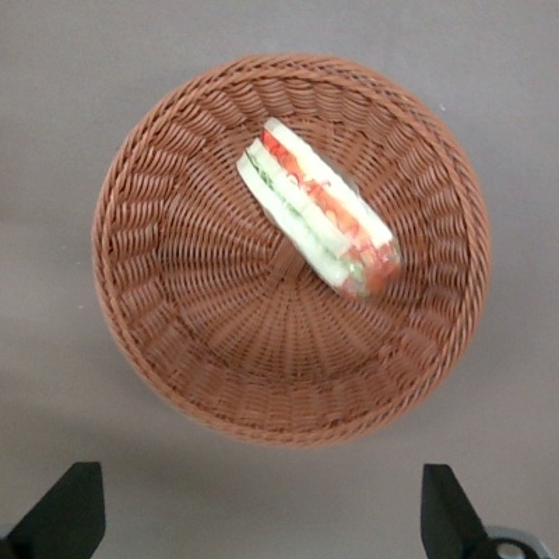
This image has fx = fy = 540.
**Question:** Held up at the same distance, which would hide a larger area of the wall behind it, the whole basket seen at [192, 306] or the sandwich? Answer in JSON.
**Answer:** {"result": "the whole basket"}

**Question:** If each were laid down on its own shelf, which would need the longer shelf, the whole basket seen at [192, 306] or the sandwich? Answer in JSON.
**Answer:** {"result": "the whole basket"}

